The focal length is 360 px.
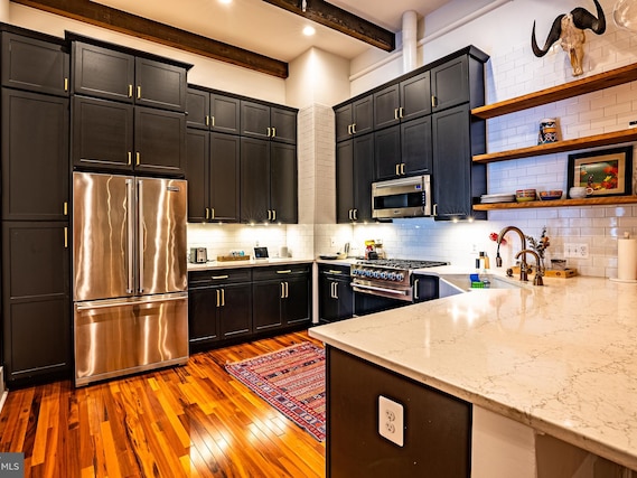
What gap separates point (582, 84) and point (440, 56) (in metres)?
1.75

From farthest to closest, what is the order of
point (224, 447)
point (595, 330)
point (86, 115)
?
1. point (86, 115)
2. point (224, 447)
3. point (595, 330)

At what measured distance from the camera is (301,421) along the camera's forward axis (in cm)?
242

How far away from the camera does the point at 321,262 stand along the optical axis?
459 centimetres

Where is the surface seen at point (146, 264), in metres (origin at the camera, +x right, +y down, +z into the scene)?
(-1.58, 0.24, 3.21)

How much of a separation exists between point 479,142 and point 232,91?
316 centimetres

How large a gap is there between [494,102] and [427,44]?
1.26 meters

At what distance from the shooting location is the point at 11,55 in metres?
2.83

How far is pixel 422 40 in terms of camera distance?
14.0ft

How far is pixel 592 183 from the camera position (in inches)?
113

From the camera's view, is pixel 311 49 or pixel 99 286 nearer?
pixel 99 286

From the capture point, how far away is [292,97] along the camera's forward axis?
5091 millimetres

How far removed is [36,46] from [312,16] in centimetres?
253

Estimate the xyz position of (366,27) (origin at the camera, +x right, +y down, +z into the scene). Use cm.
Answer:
(56, -248, 423)

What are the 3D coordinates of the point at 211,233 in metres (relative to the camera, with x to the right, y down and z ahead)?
(-1.36, -0.07, 4.48)

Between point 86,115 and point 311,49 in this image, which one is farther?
point 311,49

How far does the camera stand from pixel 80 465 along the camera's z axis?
1.93 metres

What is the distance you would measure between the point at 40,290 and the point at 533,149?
4.27 metres

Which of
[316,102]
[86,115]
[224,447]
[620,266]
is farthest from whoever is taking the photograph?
[316,102]

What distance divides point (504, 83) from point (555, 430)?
3.61 meters

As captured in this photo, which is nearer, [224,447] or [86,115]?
[224,447]

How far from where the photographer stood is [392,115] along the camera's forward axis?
419cm

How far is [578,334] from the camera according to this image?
4.06ft
